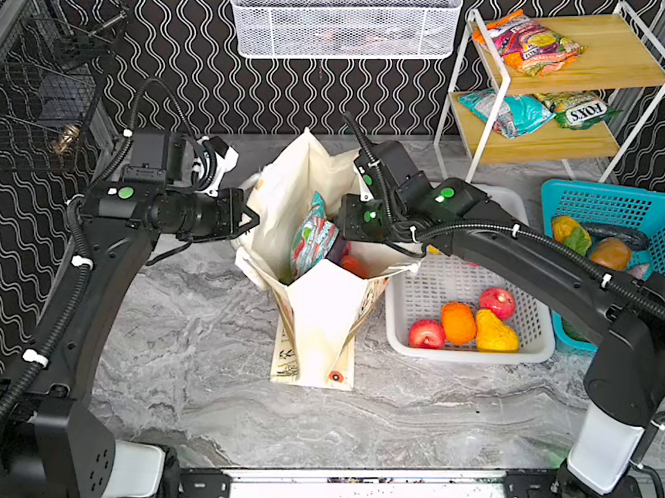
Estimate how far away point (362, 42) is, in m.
0.913
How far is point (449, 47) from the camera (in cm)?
93.6
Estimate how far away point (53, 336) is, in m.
0.442
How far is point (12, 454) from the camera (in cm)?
43.8
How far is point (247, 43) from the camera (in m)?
0.925
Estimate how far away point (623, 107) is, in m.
1.157
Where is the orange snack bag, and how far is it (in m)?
(525, 44), 0.855 m
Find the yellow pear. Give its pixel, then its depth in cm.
(493, 334), 86.0 cm
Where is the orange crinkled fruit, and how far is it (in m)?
(459, 318), 0.882 m
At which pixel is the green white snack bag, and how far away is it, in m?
(571, 109), 1.013 m
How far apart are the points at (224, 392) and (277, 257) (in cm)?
24.0
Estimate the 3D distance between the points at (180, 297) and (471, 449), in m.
0.566
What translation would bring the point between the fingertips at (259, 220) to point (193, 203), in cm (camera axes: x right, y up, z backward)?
-6.8, 2.8, 12.2
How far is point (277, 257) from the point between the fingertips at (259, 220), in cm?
15.0
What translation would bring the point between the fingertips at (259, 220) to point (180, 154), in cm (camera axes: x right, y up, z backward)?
-8.0, 9.0, 13.8
